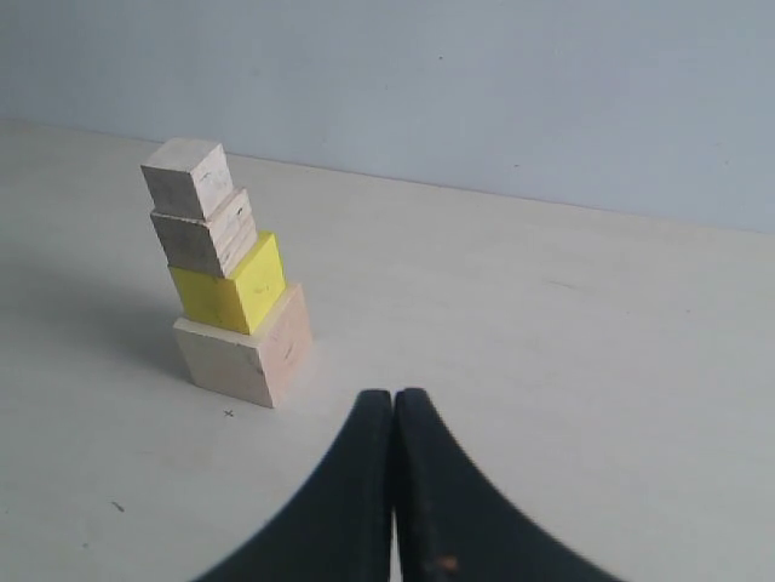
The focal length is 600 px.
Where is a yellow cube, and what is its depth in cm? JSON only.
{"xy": [235, 302], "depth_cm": 45.6}
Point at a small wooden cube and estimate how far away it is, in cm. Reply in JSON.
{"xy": [211, 247], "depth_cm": 42.1}
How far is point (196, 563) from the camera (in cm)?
42.7
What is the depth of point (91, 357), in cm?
57.7
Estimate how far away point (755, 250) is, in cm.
63.0
